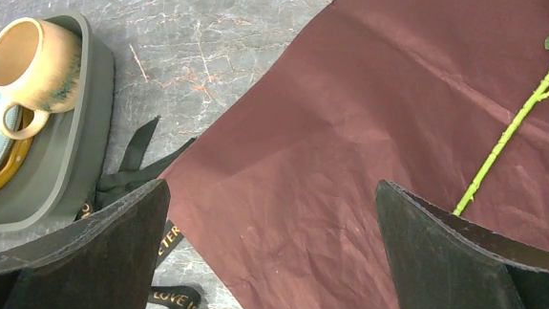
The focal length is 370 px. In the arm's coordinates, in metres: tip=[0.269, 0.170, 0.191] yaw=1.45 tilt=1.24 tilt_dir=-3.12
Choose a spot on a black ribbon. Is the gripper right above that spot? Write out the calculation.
Black ribbon: at (180, 298)
Spot straight below the gripper: (355, 229)
Error right in the picture ≈ -0.153 m
Error up in the picture ≈ -0.055 m
Picture right, in the arm's axes = (cos(yaw), sin(yaw)) = (cos(1.45), sin(1.45)) = (0.121, 0.993)
Picture up, in the arm's axes = (-sin(yaw), cos(yaw)) = (-0.993, 0.121)
Move = error right · picture right + error up · picture up = -0.153 · (0.121, 0.993) + (-0.055) · (-0.993, 0.121) = (0.036, -0.159) m
New position = tip + move = (0.269, 0.170) + (0.036, -0.159) = (0.305, 0.011) m
Length of the move = √(0.036² + (-0.159)²) = 0.163 m
Lined up (within 0.02 m)? 0.163 ≥ 0.02, so no
